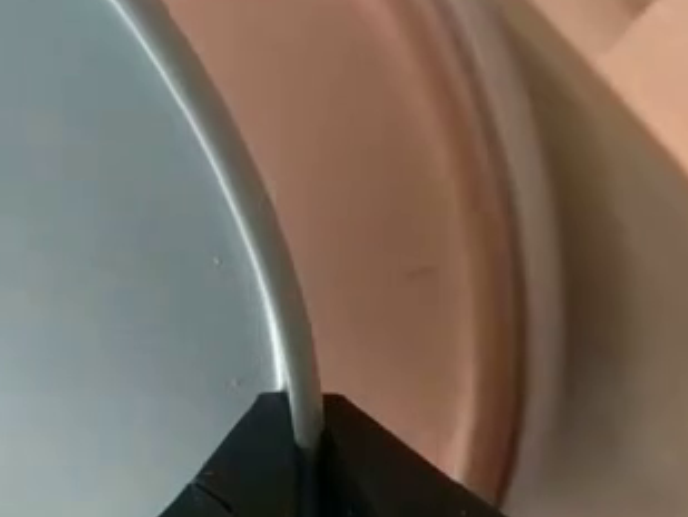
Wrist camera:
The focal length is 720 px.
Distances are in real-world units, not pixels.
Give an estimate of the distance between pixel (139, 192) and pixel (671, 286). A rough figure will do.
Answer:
Somewhere around 0.07 meters.
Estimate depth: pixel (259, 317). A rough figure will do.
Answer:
0.10 meters or so.
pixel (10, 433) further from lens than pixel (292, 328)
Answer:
Yep.
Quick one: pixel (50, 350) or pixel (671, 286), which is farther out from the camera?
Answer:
Probably pixel (50, 350).
